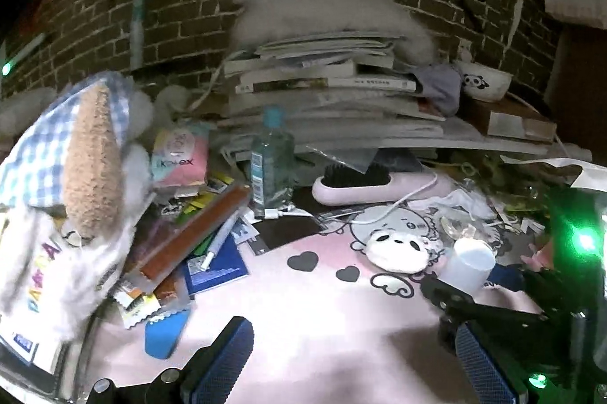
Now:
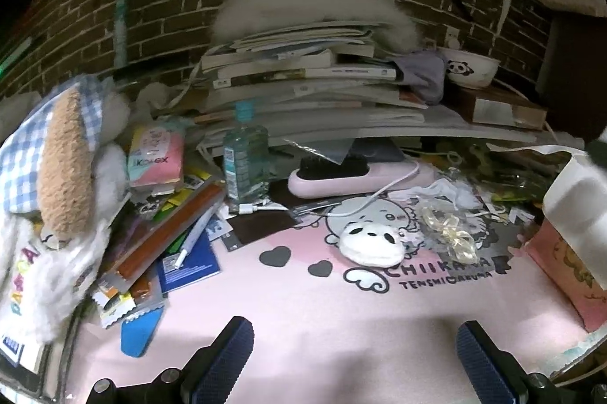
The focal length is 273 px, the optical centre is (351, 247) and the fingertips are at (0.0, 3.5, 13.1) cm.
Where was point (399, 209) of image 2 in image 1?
[419, 218]
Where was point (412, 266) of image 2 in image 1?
[433, 273]
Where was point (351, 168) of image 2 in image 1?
[373, 177]
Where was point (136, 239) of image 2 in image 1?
[160, 240]
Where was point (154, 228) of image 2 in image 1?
[179, 230]
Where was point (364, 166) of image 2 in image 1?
[385, 175]
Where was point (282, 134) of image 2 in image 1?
[304, 141]
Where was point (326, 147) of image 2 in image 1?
[349, 156]
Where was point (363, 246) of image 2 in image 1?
[389, 252]
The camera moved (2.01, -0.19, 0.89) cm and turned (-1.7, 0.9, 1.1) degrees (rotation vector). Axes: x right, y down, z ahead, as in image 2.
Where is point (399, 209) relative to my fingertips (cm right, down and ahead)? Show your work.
In image 1: (419, 218)
Lens distortion: too large to triangulate
Depth: about 32.0 cm
Right of the camera = (x - centre x) * depth / focal length = (399 - 351) * 32.0 / 273 = 5.6 cm
Down from the camera = (y - centre y) * depth / focal length = (209 - 247) * 32.0 / 273 = -4.5 cm
Offset = (right, down, depth) - fingertips = (5.6, -4.5, 32.0) - (0.0, 3.5, 13.1) = (5.6, -8.0, 18.9) cm
Is that point where the fingertips would close? no
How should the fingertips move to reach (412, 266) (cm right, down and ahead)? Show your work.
In image 1: (433, 273)
Lens distortion: too large to triangulate
Depth: about 25.4 cm
Right of the camera = (x - centre x) * depth / focal length = (412 - 351) * 25.4 / 273 = 5.7 cm
Down from the camera = (y - centre y) * depth / focal length = (266 - 247) * 25.4 / 273 = 1.8 cm
Offset = (right, down, depth) - fingertips = (5.7, 1.8, 25.4) - (0.0, 3.5, 13.1) = (5.7, -1.7, 12.3) cm
Is that point where the fingertips would close? no
